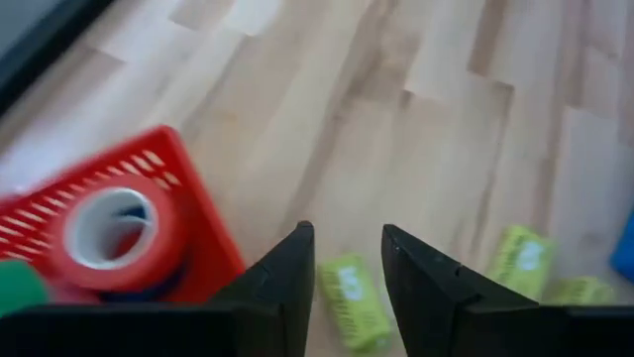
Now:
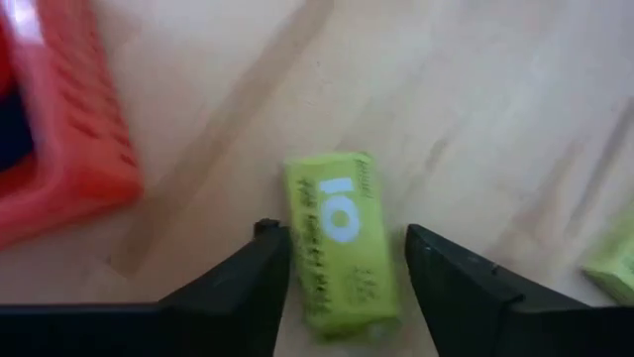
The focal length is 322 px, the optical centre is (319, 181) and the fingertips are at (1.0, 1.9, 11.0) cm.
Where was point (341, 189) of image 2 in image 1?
[350, 273]
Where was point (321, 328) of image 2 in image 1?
[353, 346]
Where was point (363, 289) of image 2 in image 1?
[369, 321]
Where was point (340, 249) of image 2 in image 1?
[354, 303]
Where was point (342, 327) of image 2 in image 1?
[363, 343]
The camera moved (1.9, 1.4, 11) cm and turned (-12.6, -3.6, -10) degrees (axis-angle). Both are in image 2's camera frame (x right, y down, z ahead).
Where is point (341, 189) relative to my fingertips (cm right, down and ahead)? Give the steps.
Match in image 1: (350, 273)
Lens distortion: small
With the camera's turn undone = (350, 273) rotated by (12.6, 3.6, 10) degrees = (359, 206)
Parallax in x = 359 - 341 = 18 px
Pixels from centre = 359 - 319 = 40 px
Depth = (focal length * move right - pixels from centre * move ahead) / parallax = (322 * 1.9 - 40 * 11) / 18 = (611.8 - 440) / 18 = 171.8 / 18 = 9.5 cm
Right of the camera = (x - centre x) * depth / focal length = (341 - 319) * 9.5 / 322 = 0.6 cm
Down from the camera = (y - centre y) * depth / focal length = (189 - 181) * 9.5 / 322 = 0.2 cm
Offset = (right, down, depth) - fingertips = (0.6, 0.2, 9.5) - (1.0, 1.9, 11.0) = (-0.4, -1.7, -1.5) cm
Would closing now pinch that exact spot? no
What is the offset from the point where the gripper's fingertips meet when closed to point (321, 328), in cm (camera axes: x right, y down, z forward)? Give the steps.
Match in image 1: (353, 346)
Lens distortion: small
With the camera's turn undone = (353, 346) rotated by (12.6, 3.6, 10) degrees = (349, 270)
Parallax in y = 270 - 328 = -58 px
Pixels from centre = 270 - 181 = 89 px
Depth = (focal length * move down - pixels from centre * move ahead) / parallax = (322 * 1.4 - 89 * 11) / (-58) = (450.8 - 979) / (-58) = -528.2 / (-58) = 9.1 cm
Right of the camera = (x - centre x) * depth / focal length = (321 - 319) * 9.1 / 322 = 0.1 cm
Down from the camera = (y - centre y) * depth / focal length = (328 - 181) * 9.1 / 322 = 4.2 cm
Offset = (right, down, depth) - fingertips = (0.1, 4.2, 9.1) - (1.0, 1.9, 11.0) = (-0.9, 2.3, -1.9) cm
Would closing now pinch that exact spot? maybe
